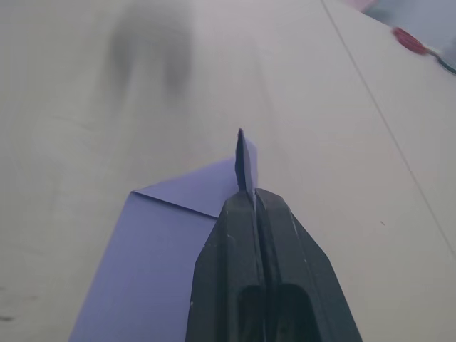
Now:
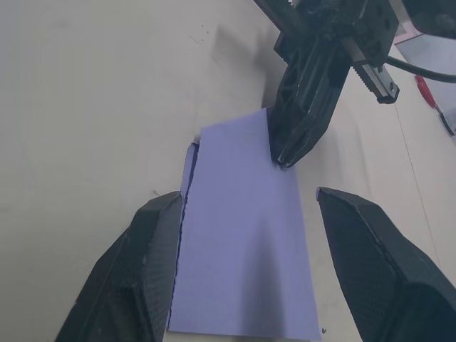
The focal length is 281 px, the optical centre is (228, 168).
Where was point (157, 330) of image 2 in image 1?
on the gripper
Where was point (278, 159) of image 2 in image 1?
moved
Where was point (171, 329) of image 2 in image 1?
out of view
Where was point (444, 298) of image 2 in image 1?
on the gripper
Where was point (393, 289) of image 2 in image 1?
on the gripper
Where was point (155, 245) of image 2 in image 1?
on the gripper
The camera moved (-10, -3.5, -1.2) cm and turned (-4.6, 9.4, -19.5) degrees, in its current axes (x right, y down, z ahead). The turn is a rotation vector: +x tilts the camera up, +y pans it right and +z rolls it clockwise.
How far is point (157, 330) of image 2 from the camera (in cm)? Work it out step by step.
In image 1: it moves with the camera, so can't triangulate
Depth by eye ≈ 6.9 cm
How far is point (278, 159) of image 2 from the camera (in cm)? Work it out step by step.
In image 1: it moved, so can't triangulate
Depth by eye ≈ 15.1 cm
